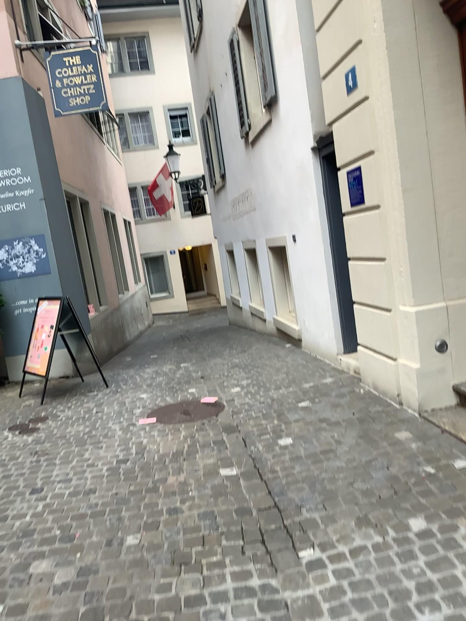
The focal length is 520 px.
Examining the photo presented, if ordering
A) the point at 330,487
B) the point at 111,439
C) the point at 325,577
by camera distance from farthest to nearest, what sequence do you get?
the point at 111,439 → the point at 330,487 → the point at 325,577

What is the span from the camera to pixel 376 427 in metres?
3.54

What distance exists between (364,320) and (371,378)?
48 cm

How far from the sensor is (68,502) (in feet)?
9.98

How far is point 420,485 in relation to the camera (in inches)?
108

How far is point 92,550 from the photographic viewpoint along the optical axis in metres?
2.53

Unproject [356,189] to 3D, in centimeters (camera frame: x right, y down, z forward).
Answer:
(96, -88, 398)

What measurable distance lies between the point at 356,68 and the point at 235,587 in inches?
131

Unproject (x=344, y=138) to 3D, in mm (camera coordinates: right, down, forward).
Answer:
(874, -1283, 4012)

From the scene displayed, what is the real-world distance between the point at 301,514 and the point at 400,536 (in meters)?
0.51

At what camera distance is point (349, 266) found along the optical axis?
4371mm

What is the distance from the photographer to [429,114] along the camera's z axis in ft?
11.2

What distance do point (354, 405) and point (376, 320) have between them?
0.68 m

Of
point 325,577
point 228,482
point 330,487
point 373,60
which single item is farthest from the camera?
point 373,60

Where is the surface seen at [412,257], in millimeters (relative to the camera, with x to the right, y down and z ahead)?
(1231, -317, 3525)

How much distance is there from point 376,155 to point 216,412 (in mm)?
2447

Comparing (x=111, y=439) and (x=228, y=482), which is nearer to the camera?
(x=228, y=482)

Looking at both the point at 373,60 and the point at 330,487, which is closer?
the point at 330,487

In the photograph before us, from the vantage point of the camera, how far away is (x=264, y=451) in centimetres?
347

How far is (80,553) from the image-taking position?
2516mm

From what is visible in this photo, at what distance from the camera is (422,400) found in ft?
11.9

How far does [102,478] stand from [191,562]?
3.86 ft
